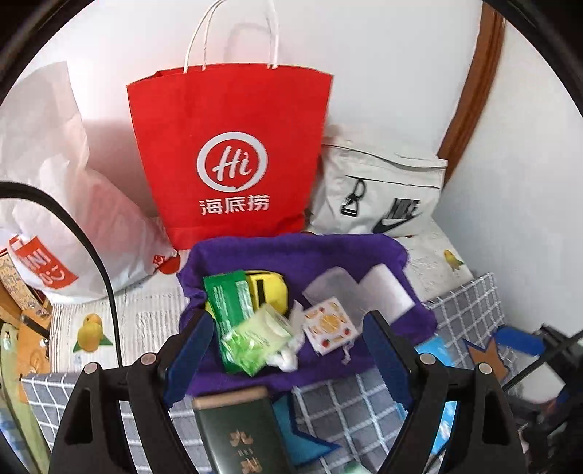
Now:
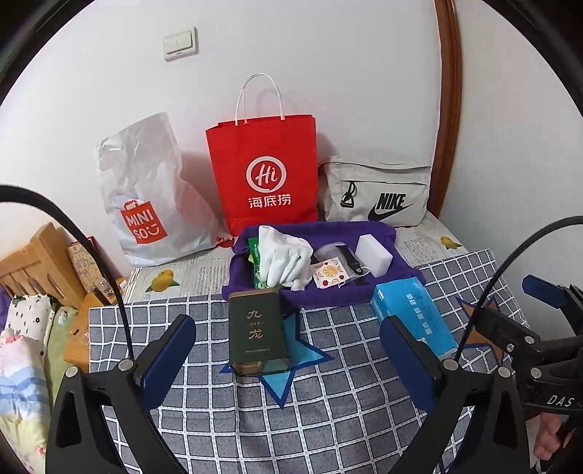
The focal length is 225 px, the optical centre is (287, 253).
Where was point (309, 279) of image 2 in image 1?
[302, 339]
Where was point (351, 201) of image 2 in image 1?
[354, 206]
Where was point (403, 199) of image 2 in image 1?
[416, 206]
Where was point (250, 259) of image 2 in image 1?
[209, 310]
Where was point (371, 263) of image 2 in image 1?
[385, 307]
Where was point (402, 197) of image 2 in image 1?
[415, 204]
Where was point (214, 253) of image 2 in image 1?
[152, 284]
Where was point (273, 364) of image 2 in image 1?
out of view
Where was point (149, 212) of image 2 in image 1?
[43, 252]
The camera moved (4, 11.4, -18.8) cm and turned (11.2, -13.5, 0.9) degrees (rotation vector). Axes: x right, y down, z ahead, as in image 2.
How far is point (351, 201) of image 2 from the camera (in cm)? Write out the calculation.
In image 1: (354, 206)
Lens distortion: small
With the camera's turn undone = (354, 206) rotated by (-11.2, 13.5, -0.9) degrees = (415, 247)
Parallax in x = 415 - 351 = 64 px
Pixels from centre = 415 - 287 = 128 px
Depth = (focal length * move right - pixels from centre * move ahead) / parallax = (225 * 4 - 128 * (-18.8)) / 64 = (900 - (-2406.4)) / 64 = 3306.4 / 64 = 51.7 cm
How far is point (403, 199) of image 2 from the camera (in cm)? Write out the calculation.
In image 1: (416, 206)
Lens distortion: too large to triangulate
Depth by eye: about 51.6 cm
